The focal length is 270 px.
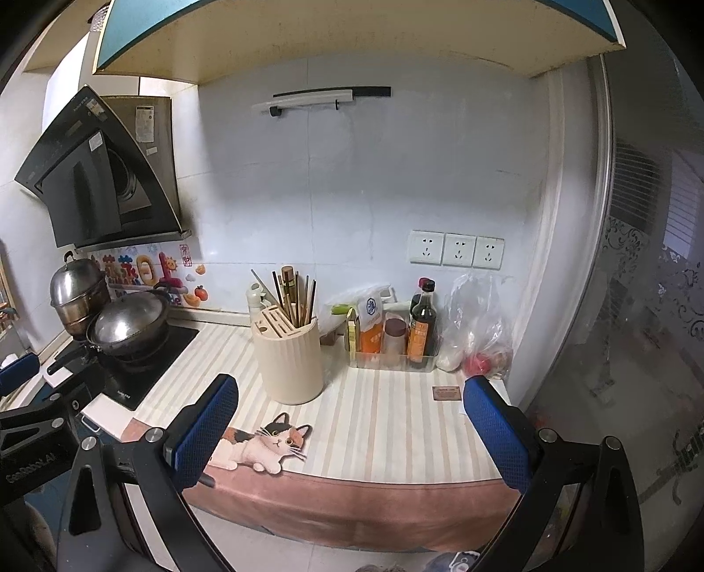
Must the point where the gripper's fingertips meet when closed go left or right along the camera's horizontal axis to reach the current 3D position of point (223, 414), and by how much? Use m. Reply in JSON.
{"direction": "left", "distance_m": 0.052}

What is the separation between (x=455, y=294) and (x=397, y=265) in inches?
7.12

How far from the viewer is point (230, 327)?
877 mm

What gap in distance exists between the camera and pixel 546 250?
509 mm

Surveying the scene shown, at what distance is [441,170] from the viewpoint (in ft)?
1.902

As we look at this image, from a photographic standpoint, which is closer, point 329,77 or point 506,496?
point 506,496

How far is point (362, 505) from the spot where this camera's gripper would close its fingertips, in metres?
0.428

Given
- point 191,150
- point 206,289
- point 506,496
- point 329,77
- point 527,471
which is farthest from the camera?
point 206,289

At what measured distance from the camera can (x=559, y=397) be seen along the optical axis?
588 millimetres

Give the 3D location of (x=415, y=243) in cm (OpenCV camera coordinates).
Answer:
(16.8, -14.7, 68.4)

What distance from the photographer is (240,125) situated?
0.569 meters

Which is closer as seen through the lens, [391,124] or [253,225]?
[391,124]

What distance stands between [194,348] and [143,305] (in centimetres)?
23.5

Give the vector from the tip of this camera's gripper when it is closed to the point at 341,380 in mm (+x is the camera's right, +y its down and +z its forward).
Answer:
(-27, 174, 552)

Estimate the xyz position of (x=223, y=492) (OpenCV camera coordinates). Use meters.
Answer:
(-0.257, 0.389, 0.398)

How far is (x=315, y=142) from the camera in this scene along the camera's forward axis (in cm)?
58.3

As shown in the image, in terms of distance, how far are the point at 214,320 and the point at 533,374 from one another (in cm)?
107.6

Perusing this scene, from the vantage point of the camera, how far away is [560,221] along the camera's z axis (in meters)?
0.456

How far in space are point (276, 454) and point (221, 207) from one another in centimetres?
66.9

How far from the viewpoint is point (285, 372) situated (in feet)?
1.814

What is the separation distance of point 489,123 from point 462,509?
2.760 ft

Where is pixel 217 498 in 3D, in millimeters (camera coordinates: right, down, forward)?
(-291, 434, 418)

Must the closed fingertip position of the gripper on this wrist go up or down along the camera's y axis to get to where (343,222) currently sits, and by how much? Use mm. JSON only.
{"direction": "up", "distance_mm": 235}

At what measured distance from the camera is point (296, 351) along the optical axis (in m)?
0.538

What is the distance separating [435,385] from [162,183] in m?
0.955

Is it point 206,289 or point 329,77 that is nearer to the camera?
point 329,77

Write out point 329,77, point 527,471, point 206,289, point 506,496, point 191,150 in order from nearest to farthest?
1. point 527,471
2. point 506,496
3. point 329,77
4. point 191,150
5. point 206,289
